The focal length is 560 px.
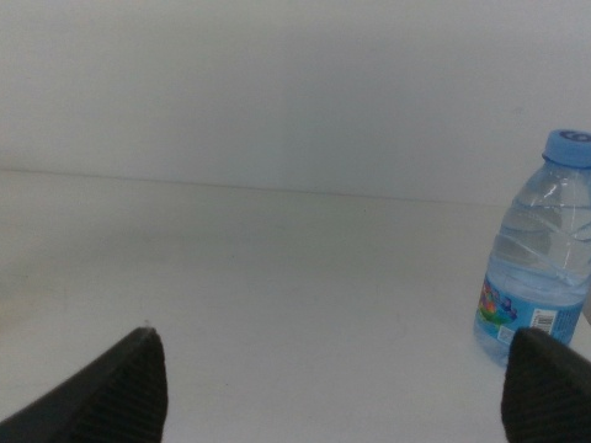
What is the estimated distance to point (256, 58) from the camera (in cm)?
58.0

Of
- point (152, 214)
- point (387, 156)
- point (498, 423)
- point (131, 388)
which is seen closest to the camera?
point (131, 388)

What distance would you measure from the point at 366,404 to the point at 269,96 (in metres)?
0.355

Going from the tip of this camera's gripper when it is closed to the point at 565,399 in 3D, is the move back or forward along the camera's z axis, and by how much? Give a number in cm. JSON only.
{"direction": "back", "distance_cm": 2.6}

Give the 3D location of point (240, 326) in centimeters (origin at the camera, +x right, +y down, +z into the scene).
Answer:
(-4.2, 8.0, 42.2)

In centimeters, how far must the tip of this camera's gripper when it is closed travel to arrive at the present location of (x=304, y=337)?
30.1

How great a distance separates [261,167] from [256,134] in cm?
4.0

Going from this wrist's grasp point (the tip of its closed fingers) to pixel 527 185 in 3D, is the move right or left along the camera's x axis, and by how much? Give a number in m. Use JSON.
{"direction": "right", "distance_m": 0.143}

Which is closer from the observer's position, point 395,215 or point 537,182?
point 537,182

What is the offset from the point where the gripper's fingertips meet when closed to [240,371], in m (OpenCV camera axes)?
(-0.045, 0.069, 0.259)

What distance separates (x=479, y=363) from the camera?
401mm

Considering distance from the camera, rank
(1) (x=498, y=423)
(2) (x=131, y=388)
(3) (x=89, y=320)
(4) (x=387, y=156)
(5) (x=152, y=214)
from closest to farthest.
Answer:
(2) (x=131, y=388)
(1) (x=498, y=423)
(3) (x=89, y=320)
(5) (x=152, y=214)
(4) (x=387, y=156)

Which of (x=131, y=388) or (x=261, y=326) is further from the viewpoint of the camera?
(x=261, y=326)

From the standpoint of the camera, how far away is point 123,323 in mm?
417

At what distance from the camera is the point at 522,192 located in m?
0.364

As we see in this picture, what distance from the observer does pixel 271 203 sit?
62.8 cm

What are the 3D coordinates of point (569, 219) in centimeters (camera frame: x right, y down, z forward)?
(16.9, -0.1, 34.4)

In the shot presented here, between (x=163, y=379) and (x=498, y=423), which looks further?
(x=498, y=423)

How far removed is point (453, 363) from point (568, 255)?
0.111 metres

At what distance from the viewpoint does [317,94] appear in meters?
0.593

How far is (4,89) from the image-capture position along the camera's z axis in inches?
24.04

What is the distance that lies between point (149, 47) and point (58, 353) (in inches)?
13.20

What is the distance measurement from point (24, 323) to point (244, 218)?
244 mm

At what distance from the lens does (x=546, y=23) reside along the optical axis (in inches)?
21.64

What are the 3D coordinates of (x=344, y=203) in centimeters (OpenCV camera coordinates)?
(5.6, -2.1, 64.1)

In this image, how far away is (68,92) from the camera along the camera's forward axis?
60.9cm

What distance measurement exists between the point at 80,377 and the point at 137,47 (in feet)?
1.787
